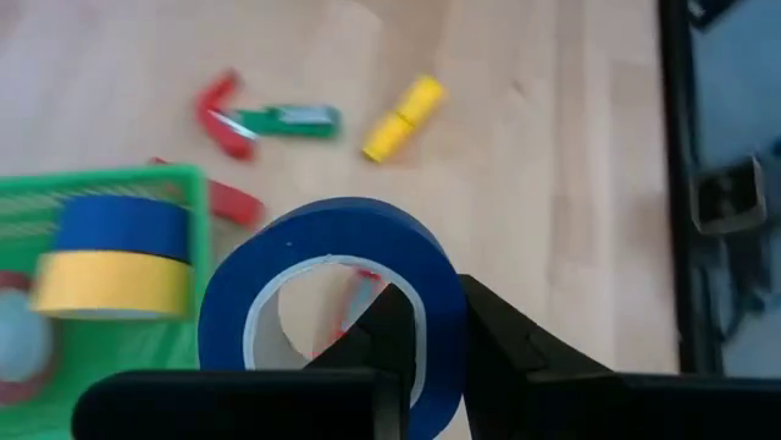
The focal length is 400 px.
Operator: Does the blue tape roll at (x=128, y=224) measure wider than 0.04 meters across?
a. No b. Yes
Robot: a. No
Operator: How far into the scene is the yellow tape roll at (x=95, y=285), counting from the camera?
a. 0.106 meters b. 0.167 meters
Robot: b. 0.167 meters
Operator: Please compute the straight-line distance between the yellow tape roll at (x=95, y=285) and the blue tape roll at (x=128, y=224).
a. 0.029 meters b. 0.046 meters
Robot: a. 0.029 meters
